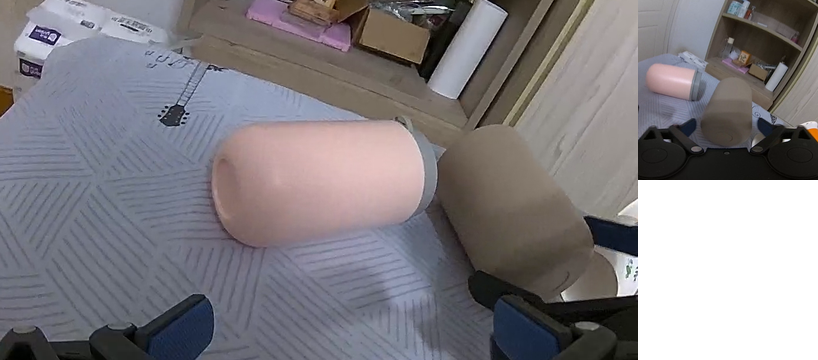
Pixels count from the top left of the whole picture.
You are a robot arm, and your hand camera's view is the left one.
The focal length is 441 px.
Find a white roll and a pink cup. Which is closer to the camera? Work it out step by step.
White roll: pixel (468, 47), depth: about 68.6 cm
Pink cup: pixel (320, 180), depth: about 21.0 cm
Comparison: 21.0 < 68.6
Closer to the camera: pink cup
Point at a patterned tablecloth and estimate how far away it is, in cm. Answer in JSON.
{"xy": [79, 216], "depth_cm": 19.0}
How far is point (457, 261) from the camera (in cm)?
28.8
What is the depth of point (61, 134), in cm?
22.0
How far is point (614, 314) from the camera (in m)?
0.164
